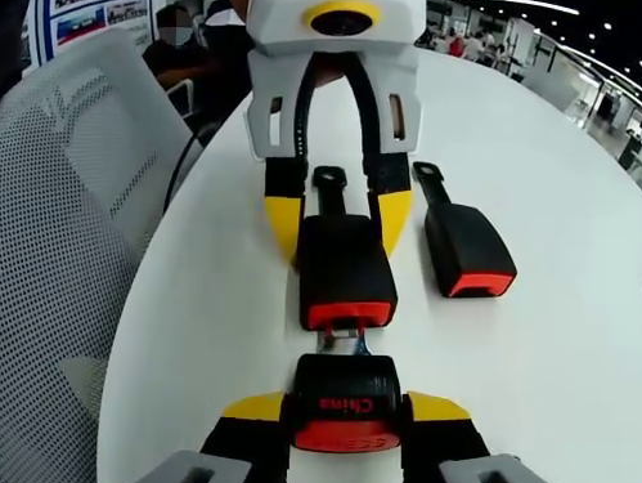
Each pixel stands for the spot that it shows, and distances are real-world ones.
* **d(the point at (x=345, y=200), the point at (x=416, y=313)):** 0.114 metres
* **nearer of the point at (x=174, y=269) and the point at (x=504, y=62):** the point at (x=174, y=269)
* **how much farther the point at (x=416, y=313) is than the point at (x=357, y=80):** 0.022 metres
